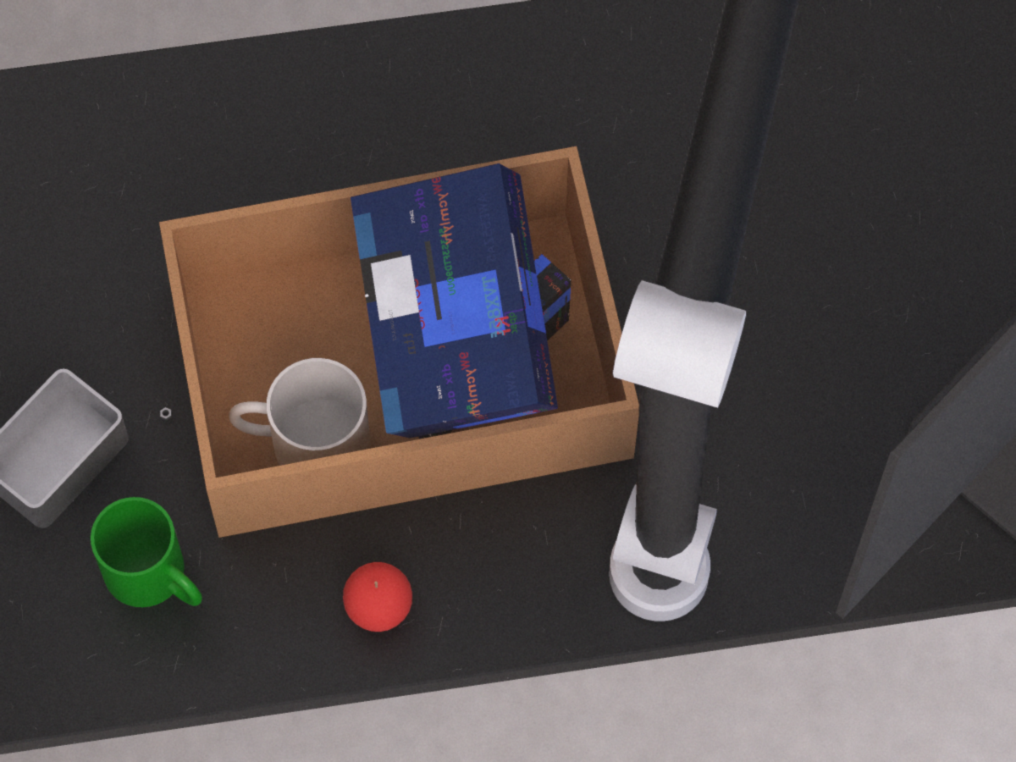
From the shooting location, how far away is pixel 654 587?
2.545 metres

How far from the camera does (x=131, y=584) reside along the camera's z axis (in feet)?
8.275

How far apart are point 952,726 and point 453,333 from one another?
1033mm

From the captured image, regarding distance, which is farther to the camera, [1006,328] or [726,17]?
[1006,328]

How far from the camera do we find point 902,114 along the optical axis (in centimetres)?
277.3

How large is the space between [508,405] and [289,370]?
0.219 meters

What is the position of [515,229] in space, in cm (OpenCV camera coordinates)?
(0.6, -13.0, 249.6)

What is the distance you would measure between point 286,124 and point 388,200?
28.4cm

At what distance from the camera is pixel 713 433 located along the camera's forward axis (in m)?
2.645

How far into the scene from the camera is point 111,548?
2593mm

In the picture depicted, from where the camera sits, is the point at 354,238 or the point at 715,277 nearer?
the point at 715,277

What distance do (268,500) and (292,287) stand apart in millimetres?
243

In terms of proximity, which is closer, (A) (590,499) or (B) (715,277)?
(B) (715,277)

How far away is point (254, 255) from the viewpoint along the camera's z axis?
2.671 metres

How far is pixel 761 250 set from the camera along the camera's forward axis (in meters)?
2.717

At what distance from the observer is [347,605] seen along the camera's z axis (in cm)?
253.9

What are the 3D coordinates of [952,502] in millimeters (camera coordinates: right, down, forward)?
(399, 109, 2620)
